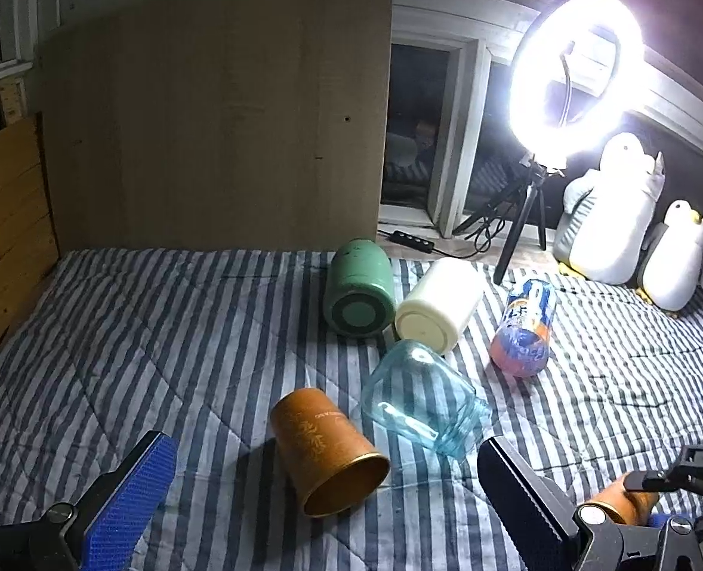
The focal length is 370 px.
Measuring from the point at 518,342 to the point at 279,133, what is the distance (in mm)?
383

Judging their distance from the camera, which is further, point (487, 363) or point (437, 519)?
point (487, 363)

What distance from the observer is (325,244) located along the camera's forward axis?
0.520m

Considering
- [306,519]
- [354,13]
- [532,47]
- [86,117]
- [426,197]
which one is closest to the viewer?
[306,519]

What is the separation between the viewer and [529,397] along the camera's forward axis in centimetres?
34.8

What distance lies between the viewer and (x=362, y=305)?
14.86 inches

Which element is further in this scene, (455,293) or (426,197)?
(426,197)

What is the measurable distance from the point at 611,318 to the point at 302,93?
1.810 ft

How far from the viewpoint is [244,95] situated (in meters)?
0.425

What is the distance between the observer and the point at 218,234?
508 mm

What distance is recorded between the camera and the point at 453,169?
0.563 m

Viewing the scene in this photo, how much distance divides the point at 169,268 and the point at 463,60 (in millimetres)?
526

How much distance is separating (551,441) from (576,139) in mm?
412

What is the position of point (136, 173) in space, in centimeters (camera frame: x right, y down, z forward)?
(-31.3, -17.5, 46.3)

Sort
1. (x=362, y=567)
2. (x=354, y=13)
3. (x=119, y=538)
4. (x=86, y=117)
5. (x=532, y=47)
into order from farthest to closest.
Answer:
(x=86, y=117) > (x=354, y=13) > (x=532, y=47) > (x=362, y=567) > (x=119, y=538)

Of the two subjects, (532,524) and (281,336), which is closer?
(532,524)

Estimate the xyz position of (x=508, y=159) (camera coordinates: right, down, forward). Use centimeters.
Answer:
(27.6, -22.6, 57.8)

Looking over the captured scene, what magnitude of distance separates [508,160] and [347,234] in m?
0.326

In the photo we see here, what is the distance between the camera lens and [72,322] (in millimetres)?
376

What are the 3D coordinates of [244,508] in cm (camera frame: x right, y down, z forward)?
(-8.2, 17.2, 23.9)

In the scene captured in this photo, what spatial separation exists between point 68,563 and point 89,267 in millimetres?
558

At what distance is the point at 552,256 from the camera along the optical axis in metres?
0.610

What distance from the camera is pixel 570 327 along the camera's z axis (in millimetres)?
443
